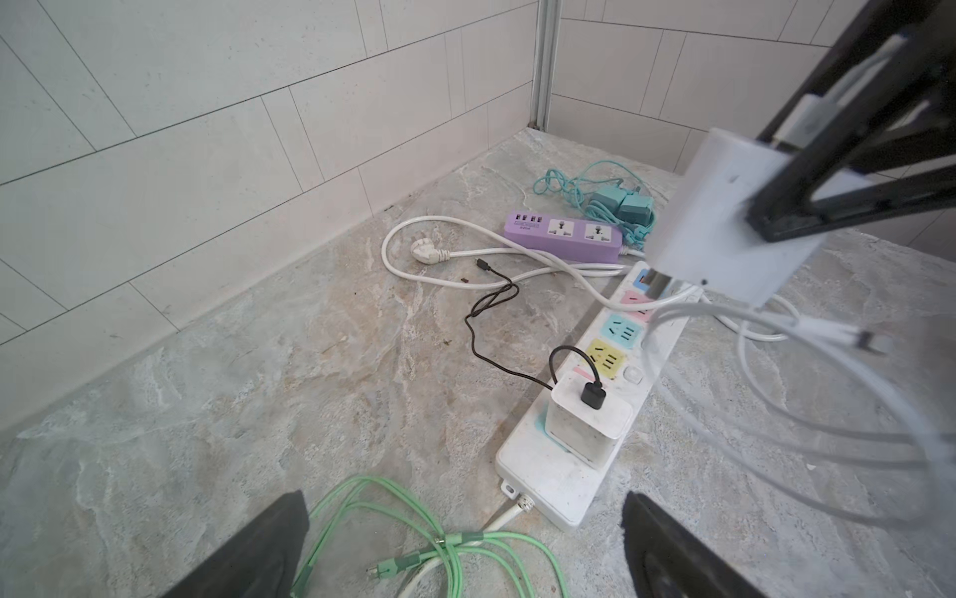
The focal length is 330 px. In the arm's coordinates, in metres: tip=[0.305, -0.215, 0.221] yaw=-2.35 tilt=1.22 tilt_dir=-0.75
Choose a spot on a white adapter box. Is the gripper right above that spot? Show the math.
White adapter box: pixel (585, 428)
Where the gripper would land: below the image
Error right in the image ≈ 0.082 m
Error up in the image ≈ 0.084 m
Image right, in the arm's axes = (cos(yaw), sin(yaw)) = (cos(-2.35), sin(-2.35)) = (-0.703, -0.711)
Image up, in the arm's axes = (-sin(yaw), cos(yaw)) = (0.711, -0.703)
Move = error right * image right + error up * image up = 0.082 * (-0.703, -0.711) + 0.084 * (0.711, -0.703) = (0.002, -0.117) m
Target = tip + move = (0.305, -0.215) + (0.002, -0.117) = (0.307, -0.332) m
Distance to move = sqrt(0.002^2 + (-0.117)^2) = 0.117 m
Lined up (within 0.02 m)? 0.117 >= 0.02, so no
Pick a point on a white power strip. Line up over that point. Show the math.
White power strip: pixel (536, 466)
Where the gripper would land: below the image
Error right in the image ≈ 0.049 m
Error up in the image ≈ 0.077 m
Image right, in the arm's axes = (cos(yaw), sin(yaw)) = (cos(-2.35), sin(-2.35)) = (-0.703, -0.711)
Image up, in the arm's axes = (-sin(yaw), cos(yaw)) = (0.711, -0.703)
Move = error right * image right + error up * image up = 0.049 * (-0.703, -0.711) + 0.077 * (0.711, -0.703) = (0.020, -0.089) m
Target = tip + move = (0.305, -0.215) + (0.020, -0.089) = (0.325, -0.304) m
Distance to move = sqrt(0.020^2 + (-0.089)^2) = 0.091 m
Already lined up (within 0.02 m)? 0.091 >= 0.02, so no
